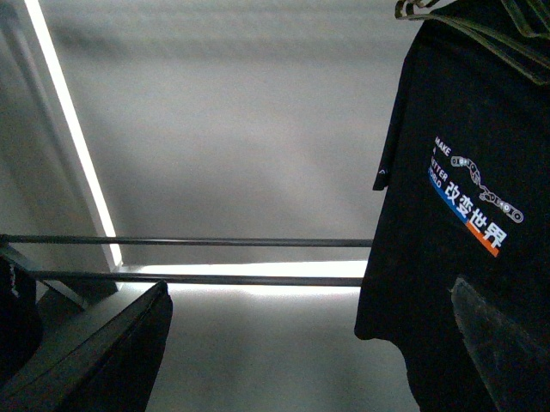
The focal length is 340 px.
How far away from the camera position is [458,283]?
9.5cm

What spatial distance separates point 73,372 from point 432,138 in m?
0.636

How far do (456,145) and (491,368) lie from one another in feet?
1.756

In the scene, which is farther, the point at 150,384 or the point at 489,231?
the point at 489,231

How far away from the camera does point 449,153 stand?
0.559m

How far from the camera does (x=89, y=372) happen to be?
65 millimetres

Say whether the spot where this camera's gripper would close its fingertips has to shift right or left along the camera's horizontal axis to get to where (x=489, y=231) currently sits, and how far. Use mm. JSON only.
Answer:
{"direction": "right", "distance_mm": 301}

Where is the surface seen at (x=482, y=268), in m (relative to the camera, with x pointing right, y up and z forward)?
(0.308, -0.086, 0.504)

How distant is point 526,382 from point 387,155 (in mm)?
666

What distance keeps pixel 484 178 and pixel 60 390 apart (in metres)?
0.552

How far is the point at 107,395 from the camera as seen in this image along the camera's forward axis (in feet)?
0.228

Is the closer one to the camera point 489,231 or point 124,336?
point 124,336

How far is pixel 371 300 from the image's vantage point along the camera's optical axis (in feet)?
2.584

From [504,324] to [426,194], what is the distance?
599 mm

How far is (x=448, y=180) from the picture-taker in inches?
22.36

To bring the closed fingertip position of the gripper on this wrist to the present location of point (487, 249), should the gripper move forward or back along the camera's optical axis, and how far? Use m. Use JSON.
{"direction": "forward", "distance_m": 0.392}

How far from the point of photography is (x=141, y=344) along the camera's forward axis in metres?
0.081

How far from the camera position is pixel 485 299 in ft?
0.278

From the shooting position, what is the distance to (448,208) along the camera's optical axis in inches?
22.61

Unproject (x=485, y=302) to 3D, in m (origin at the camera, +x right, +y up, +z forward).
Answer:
(0.052, -0.023, 0.083)

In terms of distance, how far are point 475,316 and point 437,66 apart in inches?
22.25

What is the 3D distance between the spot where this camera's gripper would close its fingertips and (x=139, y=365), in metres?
0.047

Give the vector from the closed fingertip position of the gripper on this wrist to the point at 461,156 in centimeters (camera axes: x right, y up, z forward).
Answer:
(28.6, 10.7, 43.6)

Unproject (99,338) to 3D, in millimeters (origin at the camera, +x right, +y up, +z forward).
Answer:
(-39, -29, 75)
